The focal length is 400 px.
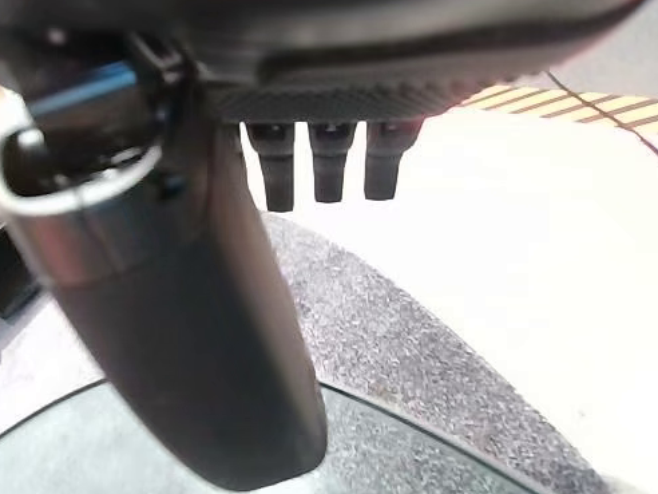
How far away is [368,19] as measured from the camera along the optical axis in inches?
1.81

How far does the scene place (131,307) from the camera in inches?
1.79

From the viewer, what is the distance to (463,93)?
0.062m

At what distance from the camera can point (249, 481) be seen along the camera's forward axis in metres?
0.070

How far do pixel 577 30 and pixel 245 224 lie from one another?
0.161 feet

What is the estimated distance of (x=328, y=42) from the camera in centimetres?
4.7

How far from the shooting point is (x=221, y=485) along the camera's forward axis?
0.229 feet

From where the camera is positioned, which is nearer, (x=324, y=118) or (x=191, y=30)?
(x=191, y=30)

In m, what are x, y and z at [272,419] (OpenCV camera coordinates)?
(-0.009, 0.028, 0.065)

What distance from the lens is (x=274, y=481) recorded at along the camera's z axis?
7.4cm

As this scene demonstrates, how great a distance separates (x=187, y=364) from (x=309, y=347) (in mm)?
475

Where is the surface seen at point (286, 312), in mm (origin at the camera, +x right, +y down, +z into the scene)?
(-7, 11, 67)

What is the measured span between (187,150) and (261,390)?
3.7 centimetres

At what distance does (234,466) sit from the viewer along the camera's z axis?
6.6 cm

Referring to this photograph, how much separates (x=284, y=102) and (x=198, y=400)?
44 mm

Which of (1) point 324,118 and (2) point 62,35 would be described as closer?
(2) point 62,35

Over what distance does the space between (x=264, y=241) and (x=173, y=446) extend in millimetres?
34

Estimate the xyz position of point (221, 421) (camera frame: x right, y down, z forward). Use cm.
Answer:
(-1.6, 2.6, 6.0)

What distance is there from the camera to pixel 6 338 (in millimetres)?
943
